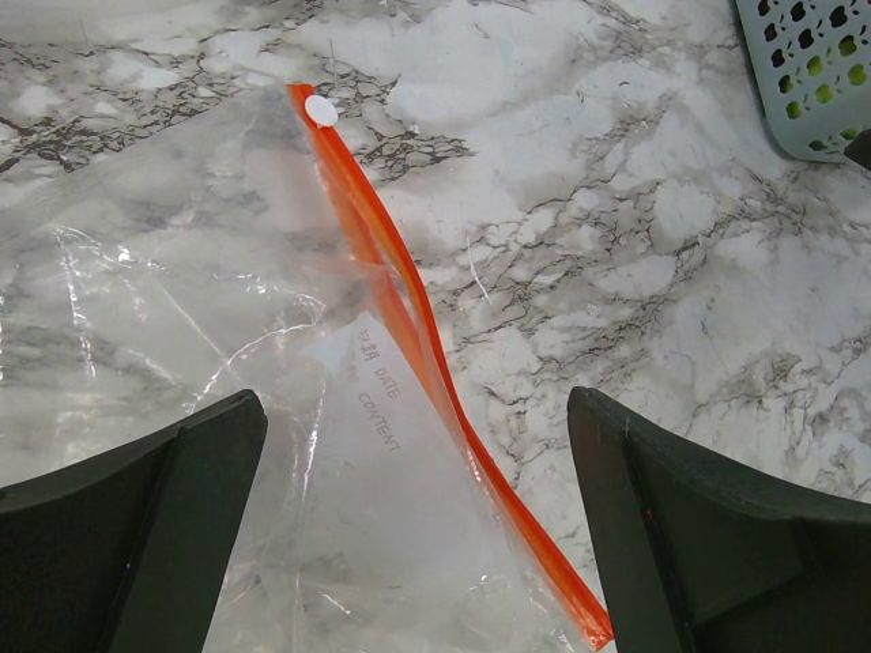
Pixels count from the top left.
how far to the zip-top bag at pixel (x=204, y=340) from the fingertips
Measure in centimeters. Number only.
11.9
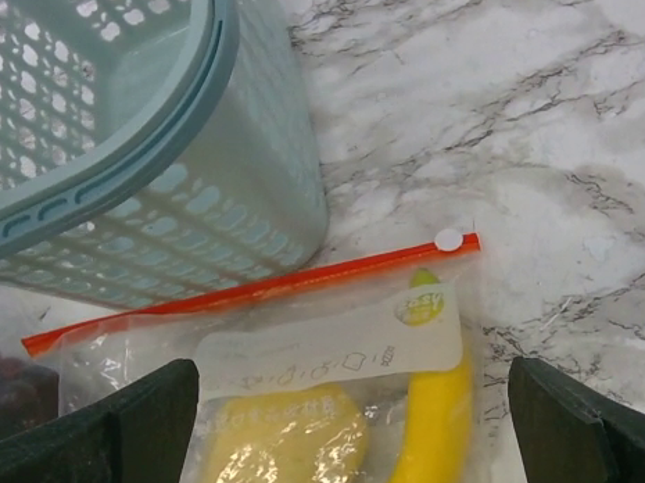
how far to the white slider at pixel (x=448, y=239) from the fingertips
Measure in centimeters. Number only.
18.4
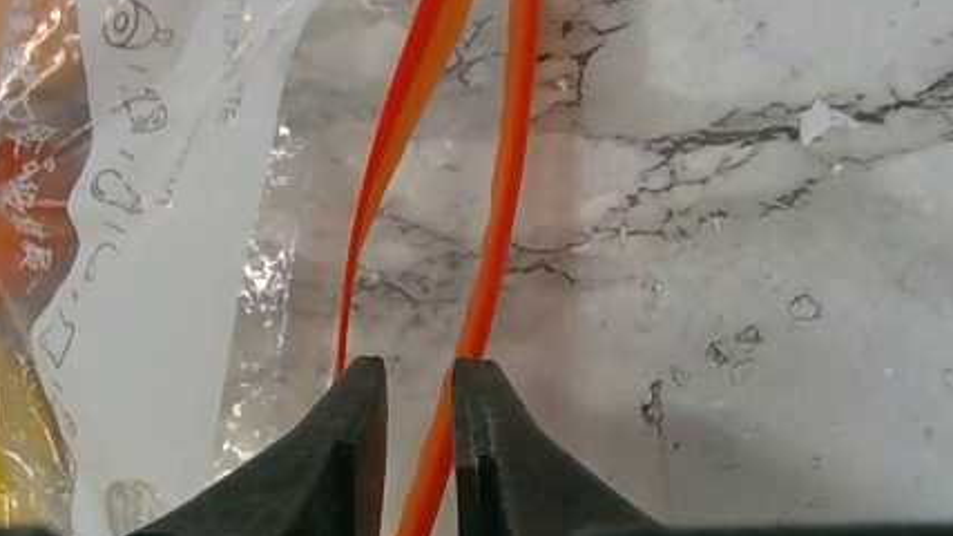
how far to the zip strip at pixel (x=512, y=61) from the fingertips
Measure in centimeters. Number only.
8.9
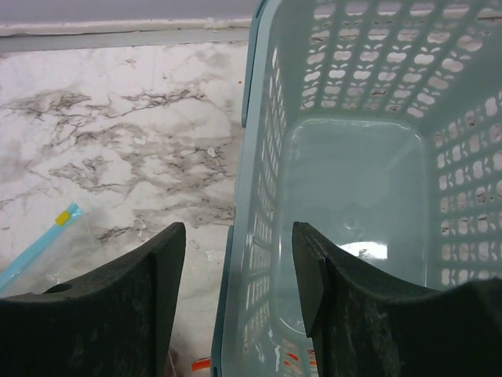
how far to the teal plastic basket at pixel (x=259, y=157) from the fingertips
Measure in centimeters. Number only.
5.1
